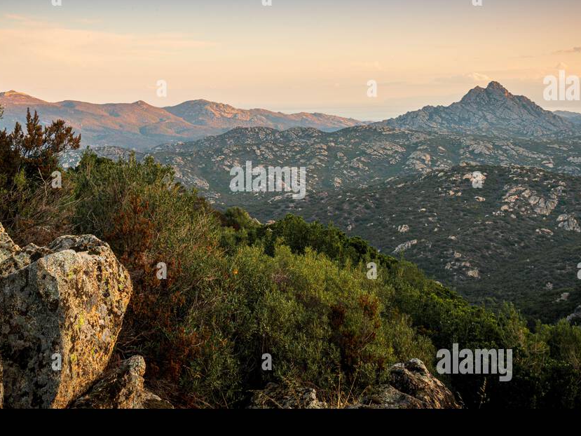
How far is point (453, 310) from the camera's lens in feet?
63.4

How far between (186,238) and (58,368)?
5.54 metres

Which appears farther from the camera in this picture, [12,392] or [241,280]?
[241,280]

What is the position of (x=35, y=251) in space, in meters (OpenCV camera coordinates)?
(-4.75, 0.62, 7.34)

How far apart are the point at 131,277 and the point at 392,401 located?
5.87 metres

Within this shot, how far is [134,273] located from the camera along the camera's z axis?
867 cm

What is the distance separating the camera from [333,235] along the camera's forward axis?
31242 mm

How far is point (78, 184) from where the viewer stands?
41.6 ft

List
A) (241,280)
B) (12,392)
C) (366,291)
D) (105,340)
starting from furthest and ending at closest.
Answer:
(366,291) > (241,280) > (105,340) > (12,392)

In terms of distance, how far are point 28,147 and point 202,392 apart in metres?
9.74

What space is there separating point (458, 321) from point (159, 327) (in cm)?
1395

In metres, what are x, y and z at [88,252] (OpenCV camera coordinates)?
(-3.64, 0.62, 7.17)

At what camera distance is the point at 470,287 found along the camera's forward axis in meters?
77.6

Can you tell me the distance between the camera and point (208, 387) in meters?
7.77

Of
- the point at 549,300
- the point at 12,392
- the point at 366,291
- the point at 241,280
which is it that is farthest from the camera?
the point at 549,300

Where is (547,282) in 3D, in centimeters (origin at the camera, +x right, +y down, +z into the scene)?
(4519, 1142, 7514)

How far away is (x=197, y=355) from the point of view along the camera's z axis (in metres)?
8.03

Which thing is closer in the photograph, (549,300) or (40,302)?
(40,302)

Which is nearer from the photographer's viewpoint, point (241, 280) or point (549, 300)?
point (241, 280)

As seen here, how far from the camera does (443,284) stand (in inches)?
3040

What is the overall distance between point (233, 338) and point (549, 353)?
1573cm

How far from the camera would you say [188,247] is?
10.5 m
